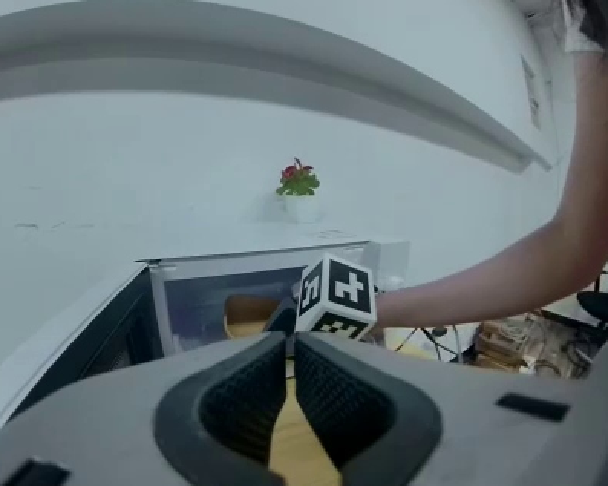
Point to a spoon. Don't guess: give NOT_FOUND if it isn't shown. NOT_FOUND
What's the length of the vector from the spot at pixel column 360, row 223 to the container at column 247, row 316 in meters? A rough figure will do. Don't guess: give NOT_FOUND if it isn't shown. 0.51
